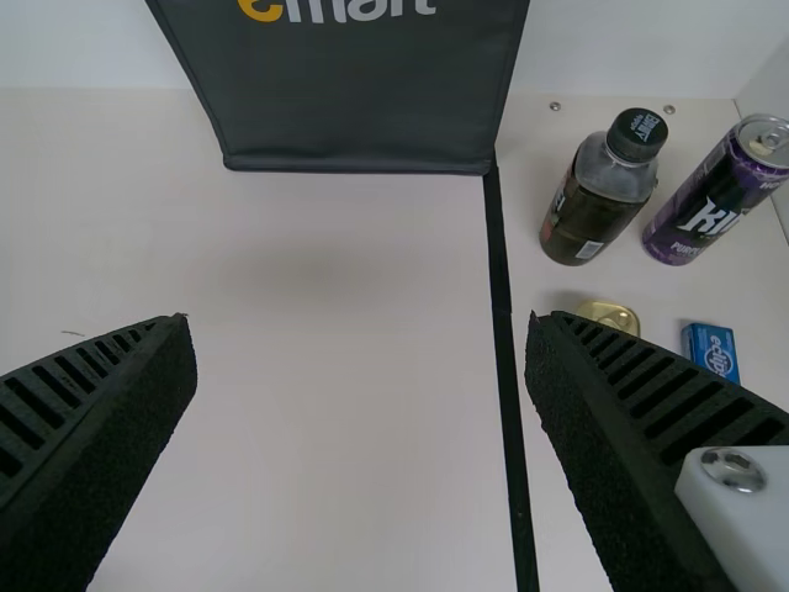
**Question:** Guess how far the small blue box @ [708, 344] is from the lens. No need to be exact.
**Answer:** 43 centimeters

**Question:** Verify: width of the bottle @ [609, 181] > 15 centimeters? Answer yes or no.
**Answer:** No

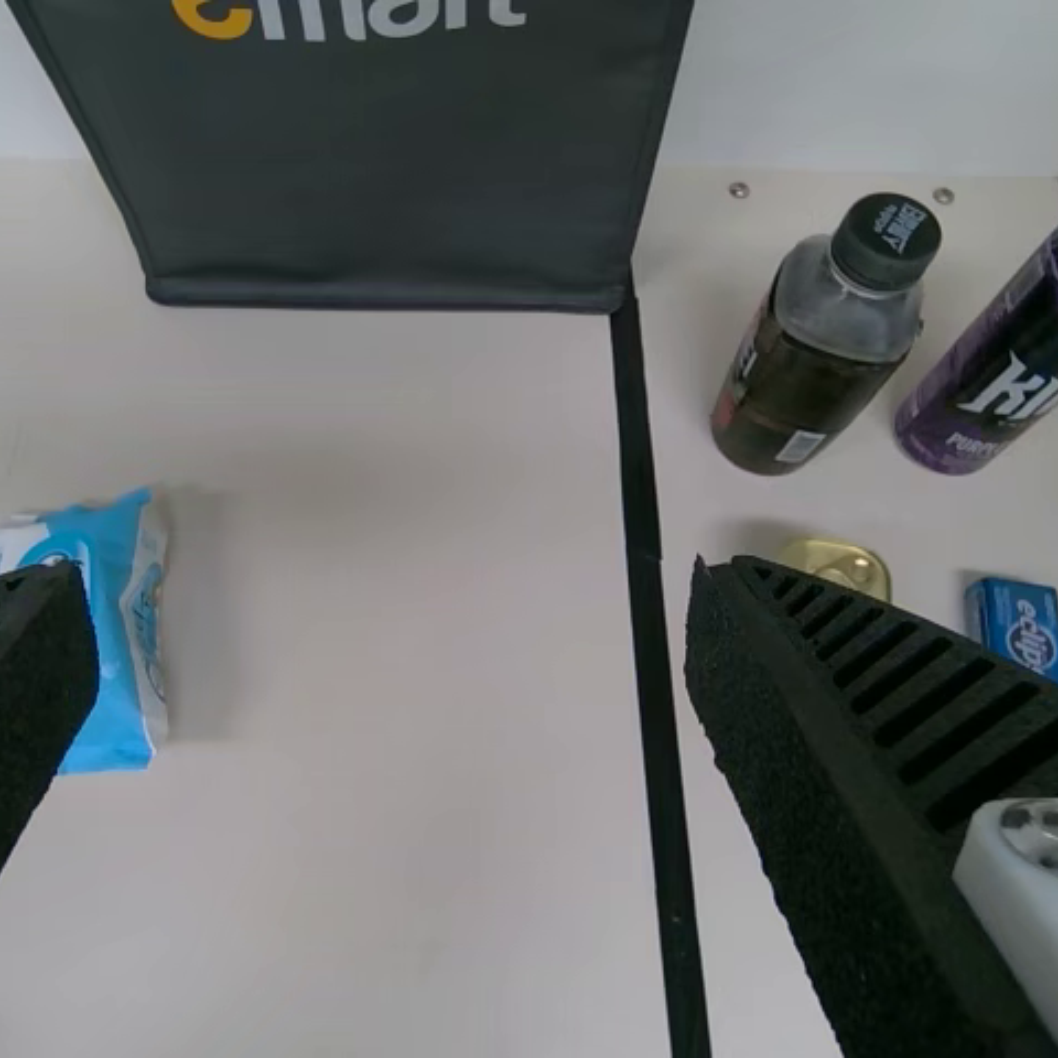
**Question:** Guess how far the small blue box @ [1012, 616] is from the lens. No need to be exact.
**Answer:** 43 centimeters

